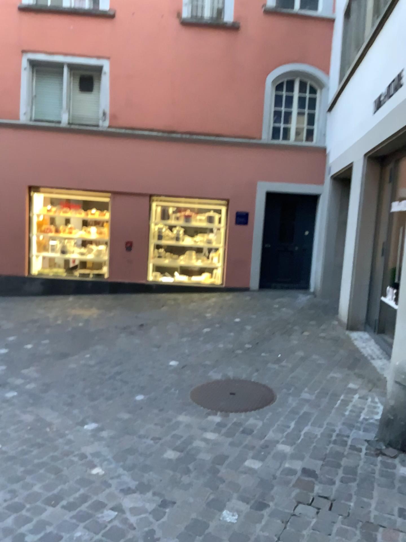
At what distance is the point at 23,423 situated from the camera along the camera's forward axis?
10.7ft

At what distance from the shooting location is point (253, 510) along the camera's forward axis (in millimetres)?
2248

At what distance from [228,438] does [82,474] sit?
978 millimetres

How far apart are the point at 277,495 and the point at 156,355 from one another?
2.76m

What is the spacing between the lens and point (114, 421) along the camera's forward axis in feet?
10.8

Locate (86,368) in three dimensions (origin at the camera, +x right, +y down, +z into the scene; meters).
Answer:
(-1.16, 1.03, 4.52)

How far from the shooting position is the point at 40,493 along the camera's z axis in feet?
7.68

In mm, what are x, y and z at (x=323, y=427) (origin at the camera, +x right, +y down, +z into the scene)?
(856, 1145, 3188)

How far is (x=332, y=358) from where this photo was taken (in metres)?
4.94

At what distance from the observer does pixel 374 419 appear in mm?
3346

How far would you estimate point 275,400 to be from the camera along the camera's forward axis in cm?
370

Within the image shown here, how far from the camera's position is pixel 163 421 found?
3.30 meters

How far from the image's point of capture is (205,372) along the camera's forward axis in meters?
4.43

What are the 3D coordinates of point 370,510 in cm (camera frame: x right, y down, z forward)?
(84, 122, 225)
